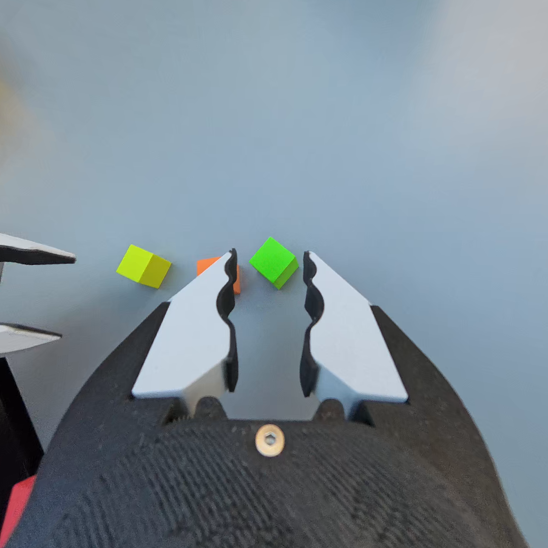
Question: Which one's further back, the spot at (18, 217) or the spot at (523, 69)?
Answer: spot at (18, 217)

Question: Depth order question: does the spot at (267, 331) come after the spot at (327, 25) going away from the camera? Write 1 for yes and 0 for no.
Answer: 0

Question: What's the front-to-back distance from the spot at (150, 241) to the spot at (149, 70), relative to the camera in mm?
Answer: 66

